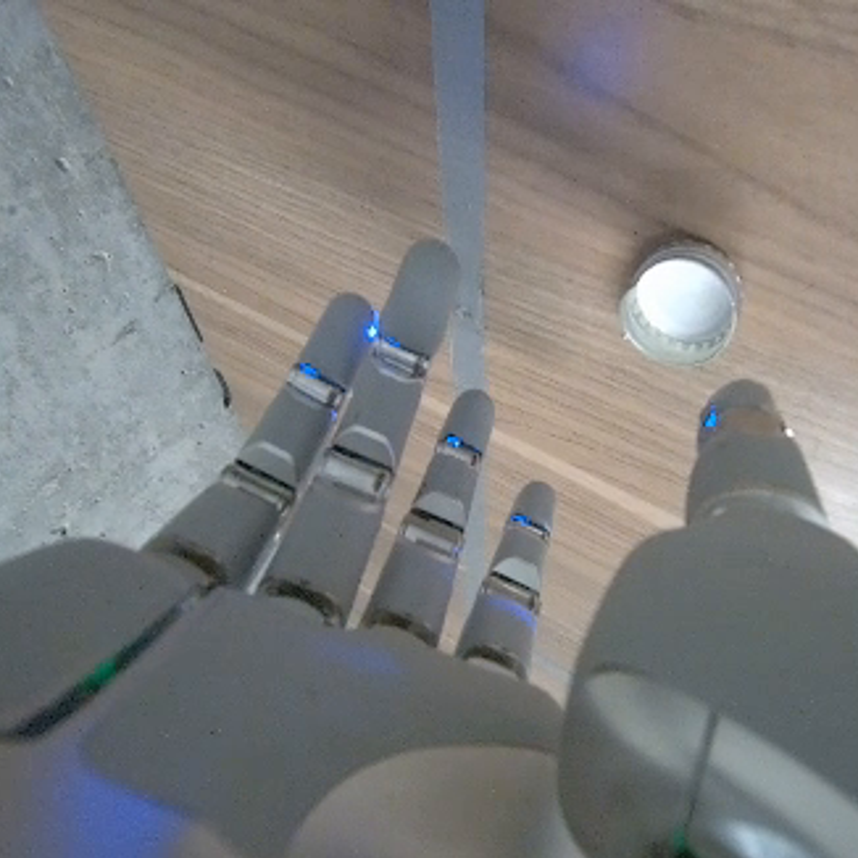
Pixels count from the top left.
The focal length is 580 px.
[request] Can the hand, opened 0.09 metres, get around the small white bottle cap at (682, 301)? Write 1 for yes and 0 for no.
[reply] 1
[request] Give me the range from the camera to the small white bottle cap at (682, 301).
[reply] 19.8 centimetres
